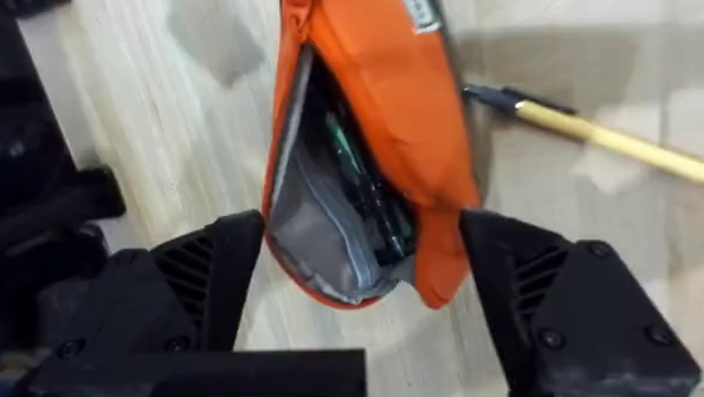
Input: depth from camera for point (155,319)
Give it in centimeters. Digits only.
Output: 14.0
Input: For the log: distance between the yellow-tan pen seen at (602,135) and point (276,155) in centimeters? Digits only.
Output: 18.0
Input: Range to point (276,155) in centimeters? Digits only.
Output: 20.8
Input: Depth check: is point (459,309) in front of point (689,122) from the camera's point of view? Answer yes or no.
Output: No
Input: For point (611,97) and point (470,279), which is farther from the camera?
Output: point (470,279)
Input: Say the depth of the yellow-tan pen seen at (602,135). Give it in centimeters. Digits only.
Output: 23.9
